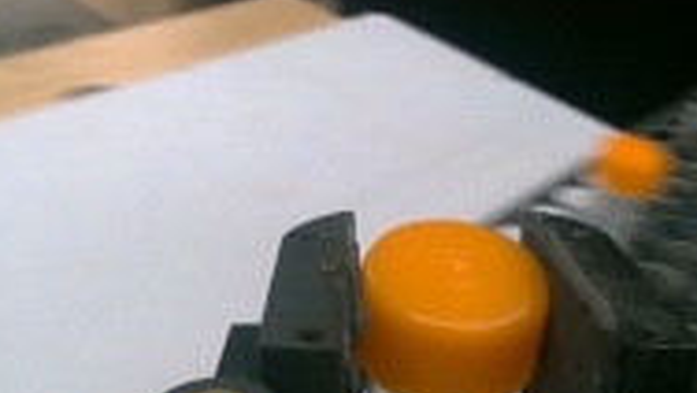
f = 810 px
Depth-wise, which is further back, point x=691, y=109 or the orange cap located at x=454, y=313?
point x=691, y=109
